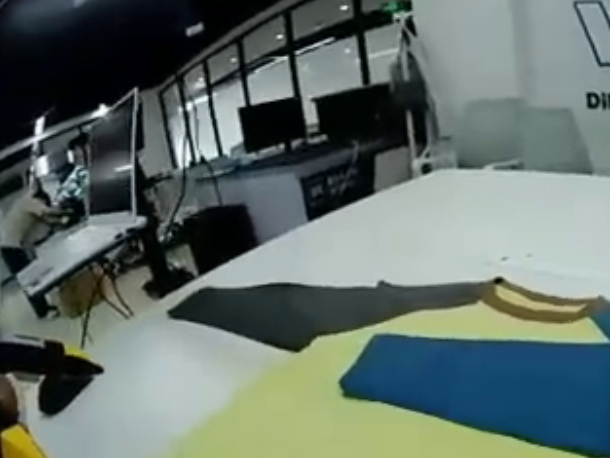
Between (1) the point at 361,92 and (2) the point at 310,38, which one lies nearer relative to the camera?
(1) the point at 361,92

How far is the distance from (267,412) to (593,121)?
2599 millimetres

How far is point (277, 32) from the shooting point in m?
4.454

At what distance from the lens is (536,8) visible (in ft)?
6.834

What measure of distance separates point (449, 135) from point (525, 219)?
2.023m

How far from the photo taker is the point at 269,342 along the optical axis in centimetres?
43.7

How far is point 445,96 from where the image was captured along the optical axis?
244.2 centimetres

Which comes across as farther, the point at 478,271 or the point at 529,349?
the point at 478,271

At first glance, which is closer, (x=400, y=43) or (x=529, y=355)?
(x=529, y=355)

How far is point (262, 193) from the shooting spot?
2.528 meters

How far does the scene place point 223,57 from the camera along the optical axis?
5.304 metres

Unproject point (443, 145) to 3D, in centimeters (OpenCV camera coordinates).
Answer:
(84.7, -55.5, 249.0)

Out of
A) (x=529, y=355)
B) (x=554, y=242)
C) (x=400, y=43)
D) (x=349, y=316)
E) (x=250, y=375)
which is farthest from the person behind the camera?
(x=400, y=43)

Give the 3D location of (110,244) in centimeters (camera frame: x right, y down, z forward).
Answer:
(-35.9, 1.0, 69.0)

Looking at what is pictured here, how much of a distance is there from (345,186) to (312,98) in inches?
80.27

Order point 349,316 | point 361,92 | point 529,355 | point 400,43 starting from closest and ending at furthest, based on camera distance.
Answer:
point 529,355 < point 349,316 < point 400,43 < point 361,92

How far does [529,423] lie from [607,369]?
86mm

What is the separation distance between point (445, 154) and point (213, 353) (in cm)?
224.9

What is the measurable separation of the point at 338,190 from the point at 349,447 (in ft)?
7.309

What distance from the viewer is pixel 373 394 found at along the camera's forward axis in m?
0.300

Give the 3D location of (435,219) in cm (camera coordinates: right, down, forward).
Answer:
(23.5, -2.0, 72.1)

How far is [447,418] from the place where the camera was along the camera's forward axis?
9.93 inches

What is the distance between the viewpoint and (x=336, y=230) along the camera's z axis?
2.578 feet
